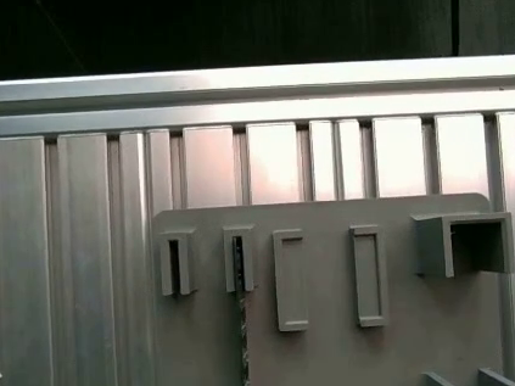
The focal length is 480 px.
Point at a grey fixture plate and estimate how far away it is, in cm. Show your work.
Pixel: (438, 324)
Edges: (159, 365), (500, 346)
Span in the image = √((500 - 159)² + (365 - 346)²) = 342 px
Real span ≈ 20.9 cm
Distance from the camera = focal length × real span / span in the image = 480 × 20.9 / 342 = 29.3 cm
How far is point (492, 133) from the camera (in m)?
0.31
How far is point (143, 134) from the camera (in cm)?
30.4
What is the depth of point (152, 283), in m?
0.30
